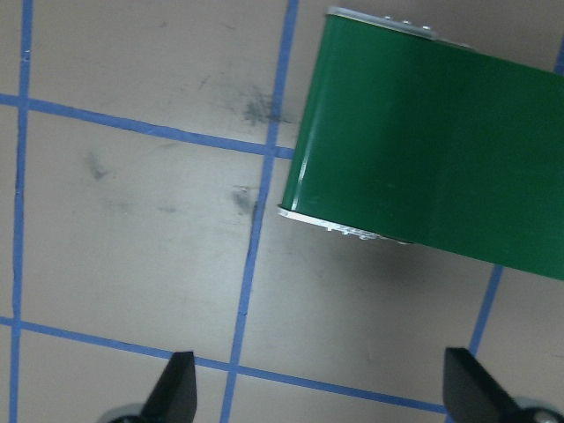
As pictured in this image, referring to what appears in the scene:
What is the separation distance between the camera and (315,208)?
1.067 ft

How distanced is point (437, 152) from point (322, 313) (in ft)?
0.662

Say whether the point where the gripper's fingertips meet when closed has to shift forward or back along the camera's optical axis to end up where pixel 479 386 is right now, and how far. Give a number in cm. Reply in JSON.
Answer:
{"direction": "back", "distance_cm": 4.2}

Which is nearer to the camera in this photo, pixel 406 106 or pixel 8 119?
pixel 406 106

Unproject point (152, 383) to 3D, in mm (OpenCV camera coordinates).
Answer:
(-149, 192, 452)

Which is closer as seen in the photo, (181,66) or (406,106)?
(406,106)

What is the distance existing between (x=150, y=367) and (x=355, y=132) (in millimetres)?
337

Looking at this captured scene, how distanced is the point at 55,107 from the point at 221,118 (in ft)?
0.531

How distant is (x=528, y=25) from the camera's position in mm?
356

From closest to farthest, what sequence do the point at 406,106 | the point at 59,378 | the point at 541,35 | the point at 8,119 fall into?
the point at 406,106 < the point at 541,35 < the point at 8,119 < the point at 59,378

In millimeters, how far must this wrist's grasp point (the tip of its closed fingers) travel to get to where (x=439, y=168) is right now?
211

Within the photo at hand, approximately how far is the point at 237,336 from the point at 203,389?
0.077 metres

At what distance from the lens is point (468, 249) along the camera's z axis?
327mm

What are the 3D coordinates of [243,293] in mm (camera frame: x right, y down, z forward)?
(-44, 86, 423)

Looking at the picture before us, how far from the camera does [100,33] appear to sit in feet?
1.230

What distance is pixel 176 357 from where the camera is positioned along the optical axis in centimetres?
14.0

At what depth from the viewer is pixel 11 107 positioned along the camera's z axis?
0.393m

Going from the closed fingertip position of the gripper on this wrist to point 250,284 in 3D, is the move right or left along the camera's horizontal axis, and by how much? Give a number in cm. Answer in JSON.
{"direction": "left", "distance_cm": 4.8}

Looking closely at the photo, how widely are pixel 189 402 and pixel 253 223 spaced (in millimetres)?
273

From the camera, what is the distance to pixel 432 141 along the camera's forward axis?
31.4cm

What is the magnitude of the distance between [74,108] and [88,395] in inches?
12.40

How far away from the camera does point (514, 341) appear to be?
419 millimetres

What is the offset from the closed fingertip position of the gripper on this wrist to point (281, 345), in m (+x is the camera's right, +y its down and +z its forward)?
(-0.016, 0.085, 0.273)

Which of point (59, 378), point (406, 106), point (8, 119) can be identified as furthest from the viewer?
point (59, 378)

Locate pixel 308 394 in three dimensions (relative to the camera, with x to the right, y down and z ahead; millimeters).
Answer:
(25, 200, 444)

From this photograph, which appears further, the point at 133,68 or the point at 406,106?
the point at 133,68

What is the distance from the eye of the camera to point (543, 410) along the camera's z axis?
0.335ft
